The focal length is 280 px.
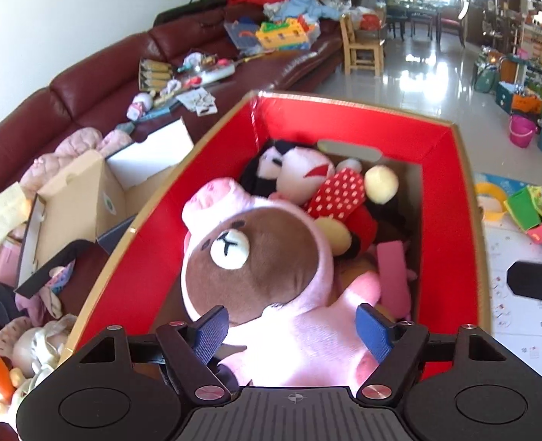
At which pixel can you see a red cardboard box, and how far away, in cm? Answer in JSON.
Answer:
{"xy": [144, 258], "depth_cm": 22.9}

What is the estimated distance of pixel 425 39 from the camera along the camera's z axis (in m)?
3.52

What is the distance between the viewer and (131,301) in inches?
8.52

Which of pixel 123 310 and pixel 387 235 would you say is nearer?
pixel 123 310

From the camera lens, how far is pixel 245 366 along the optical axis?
0.634 ft

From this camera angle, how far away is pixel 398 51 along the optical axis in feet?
9.86

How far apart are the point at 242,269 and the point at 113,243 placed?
1.168ft

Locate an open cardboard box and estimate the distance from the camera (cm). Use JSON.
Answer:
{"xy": [80, 211], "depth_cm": 50.6}

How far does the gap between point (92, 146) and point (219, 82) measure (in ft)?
2.39

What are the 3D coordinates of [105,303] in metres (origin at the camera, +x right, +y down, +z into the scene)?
(-0.132, 0.062, 0.190)

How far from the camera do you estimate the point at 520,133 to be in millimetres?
1225

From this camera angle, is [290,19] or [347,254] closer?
[347,254]

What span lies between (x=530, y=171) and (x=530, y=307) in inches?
57.63

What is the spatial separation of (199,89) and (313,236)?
1.25m

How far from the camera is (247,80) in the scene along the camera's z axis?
1.38 meters

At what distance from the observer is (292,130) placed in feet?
1.21

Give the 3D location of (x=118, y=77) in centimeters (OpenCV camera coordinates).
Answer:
(-84.0, -78.5, 124.3)

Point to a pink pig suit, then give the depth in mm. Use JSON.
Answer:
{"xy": [313, 339], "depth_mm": 186}

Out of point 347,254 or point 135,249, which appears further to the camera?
point 347,254

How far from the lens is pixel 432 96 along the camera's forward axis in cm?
191.8
